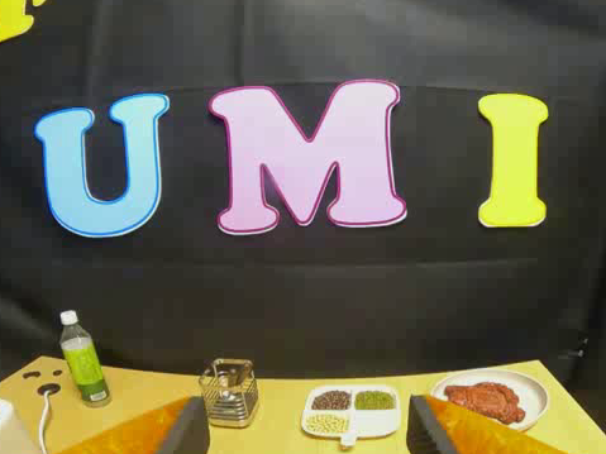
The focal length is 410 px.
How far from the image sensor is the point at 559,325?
0.818m

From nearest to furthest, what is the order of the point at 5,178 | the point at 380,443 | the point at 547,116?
1. the point at 380,443
2. the point at 547,116
3. the point at 5,178

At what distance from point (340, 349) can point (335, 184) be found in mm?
393

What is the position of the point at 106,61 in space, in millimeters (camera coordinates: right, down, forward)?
(-440, -425, 786)

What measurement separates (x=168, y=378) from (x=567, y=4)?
1.386 metres

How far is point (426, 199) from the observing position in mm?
788

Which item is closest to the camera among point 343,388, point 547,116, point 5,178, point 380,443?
point 380,443

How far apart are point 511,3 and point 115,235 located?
1079mm

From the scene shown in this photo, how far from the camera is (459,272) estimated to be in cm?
80.4

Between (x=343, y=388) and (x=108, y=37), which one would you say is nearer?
(x=343, y=388)

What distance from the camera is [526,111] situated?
2.485 ft

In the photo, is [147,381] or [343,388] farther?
[147,381]

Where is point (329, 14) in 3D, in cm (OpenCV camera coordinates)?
(5.1, -50.4, 75.3)

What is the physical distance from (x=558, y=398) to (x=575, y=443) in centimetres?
13.5

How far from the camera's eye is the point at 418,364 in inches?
32.77

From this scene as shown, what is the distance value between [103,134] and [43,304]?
1.626ft

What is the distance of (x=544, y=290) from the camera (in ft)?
2.646

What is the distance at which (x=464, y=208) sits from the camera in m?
0.788

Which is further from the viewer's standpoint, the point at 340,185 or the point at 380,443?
the point at 340,185

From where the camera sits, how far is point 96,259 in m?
0.844

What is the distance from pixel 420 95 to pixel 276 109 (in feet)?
0.940

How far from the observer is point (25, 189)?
32.78 inches

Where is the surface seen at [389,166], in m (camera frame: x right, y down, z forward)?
(0.165, -0.135, 0.782)
